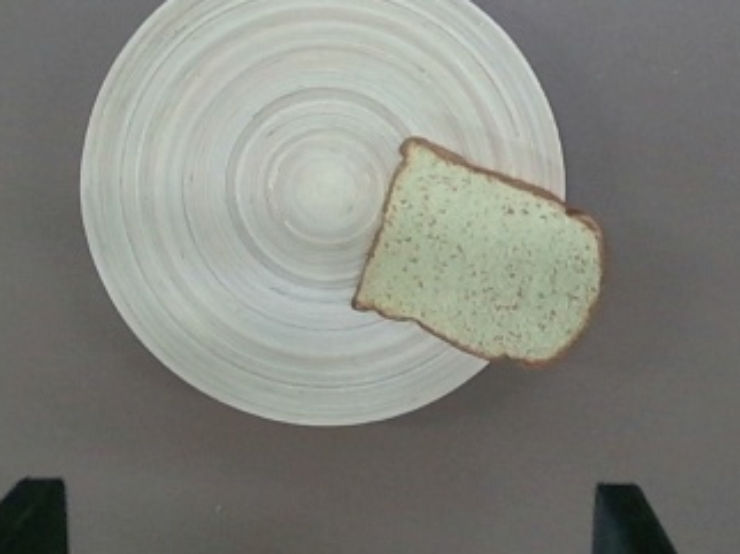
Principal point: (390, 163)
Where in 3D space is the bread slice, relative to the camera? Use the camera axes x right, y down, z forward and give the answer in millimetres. 56, 57, 543
